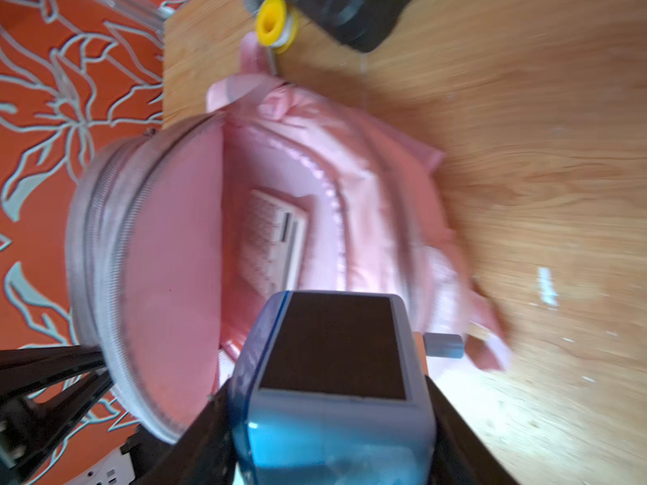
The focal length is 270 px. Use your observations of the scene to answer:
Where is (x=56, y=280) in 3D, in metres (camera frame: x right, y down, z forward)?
(-0.543, 0.071, 0.566)

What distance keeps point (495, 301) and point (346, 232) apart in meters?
0.157

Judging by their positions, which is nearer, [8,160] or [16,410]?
[16,410]

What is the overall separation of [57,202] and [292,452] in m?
0.726

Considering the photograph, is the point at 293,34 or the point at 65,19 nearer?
the point at 293,34

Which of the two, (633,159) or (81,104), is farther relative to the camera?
(81,104)

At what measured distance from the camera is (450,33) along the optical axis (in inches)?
9.68

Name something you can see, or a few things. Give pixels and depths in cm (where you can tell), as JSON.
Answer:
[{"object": "student bag", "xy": [168, 251]}, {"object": "blue pencil sharpener", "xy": [336, 378]}, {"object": "yellow roll", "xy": [275, 23], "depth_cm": 35.5}]

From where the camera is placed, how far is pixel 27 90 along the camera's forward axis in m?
0.502

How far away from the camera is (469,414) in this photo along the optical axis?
0.254 meters

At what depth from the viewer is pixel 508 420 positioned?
234mm

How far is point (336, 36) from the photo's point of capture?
27.5 centimetres

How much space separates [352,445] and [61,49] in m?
0.801

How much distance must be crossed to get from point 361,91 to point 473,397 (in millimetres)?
317

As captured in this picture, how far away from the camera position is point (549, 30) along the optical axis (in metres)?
0.202

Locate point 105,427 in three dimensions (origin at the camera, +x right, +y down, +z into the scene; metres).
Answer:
(-0.520, 0.415, 0.674)

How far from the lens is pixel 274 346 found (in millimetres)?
80

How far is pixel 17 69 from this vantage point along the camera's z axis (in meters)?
0.490
